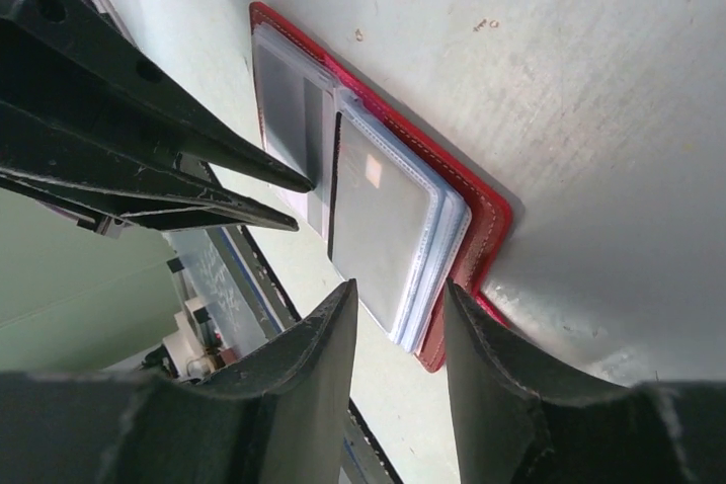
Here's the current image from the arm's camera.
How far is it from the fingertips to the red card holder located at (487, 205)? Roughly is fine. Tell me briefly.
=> Looks like 43 mm.
